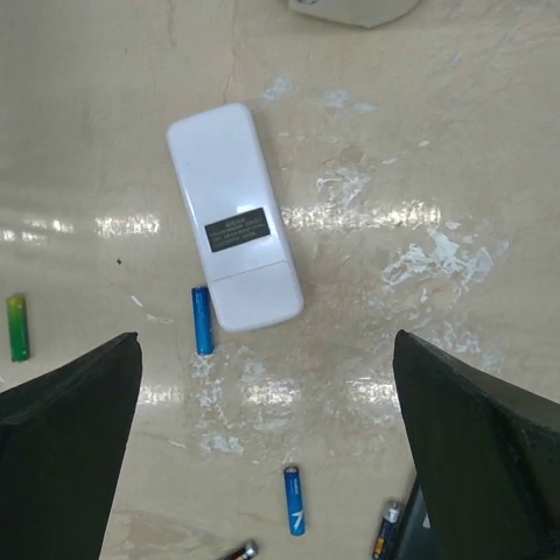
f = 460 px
1. In gripper-forward terms, how far away is the green battery seen at 16,302 from the tips?
approx. 4.0 inches
2. Is the blue battery seen at 293,489 left or right of the gripper, and by how much?
right 0.6 inches
3. Along the direction of approach, how far does the blue battery seen at 293,489 lie ahead of the tips?
approx. 0.2 inches
